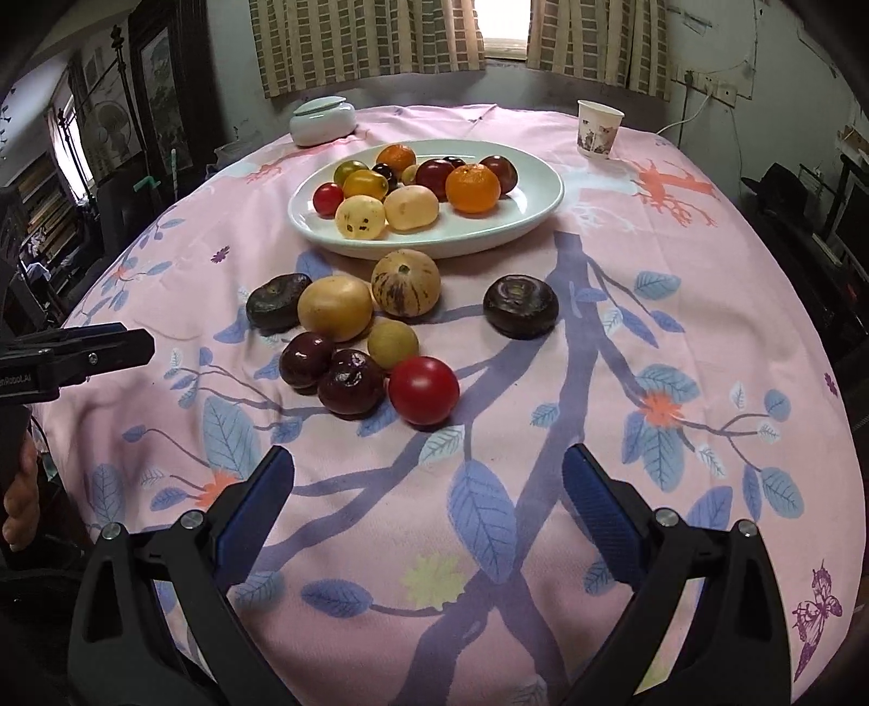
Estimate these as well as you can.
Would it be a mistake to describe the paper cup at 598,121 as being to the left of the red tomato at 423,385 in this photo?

yes

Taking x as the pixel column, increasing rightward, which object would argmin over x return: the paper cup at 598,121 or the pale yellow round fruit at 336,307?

the pale yellow round fruit

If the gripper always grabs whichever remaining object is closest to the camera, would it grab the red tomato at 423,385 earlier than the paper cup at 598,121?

yes

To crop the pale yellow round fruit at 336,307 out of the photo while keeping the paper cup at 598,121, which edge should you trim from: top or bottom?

bottom

